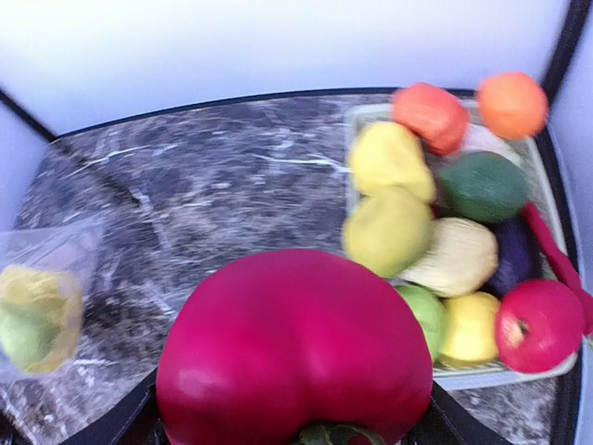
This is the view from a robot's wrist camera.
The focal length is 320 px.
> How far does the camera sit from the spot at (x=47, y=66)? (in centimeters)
49.8
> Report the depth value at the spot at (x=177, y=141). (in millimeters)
532
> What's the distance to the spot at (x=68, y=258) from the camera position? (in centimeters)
50.0
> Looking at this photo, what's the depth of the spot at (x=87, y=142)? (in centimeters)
64.1
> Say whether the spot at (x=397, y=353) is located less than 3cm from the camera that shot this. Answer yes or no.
No
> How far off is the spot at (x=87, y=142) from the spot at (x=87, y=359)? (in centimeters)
50.1
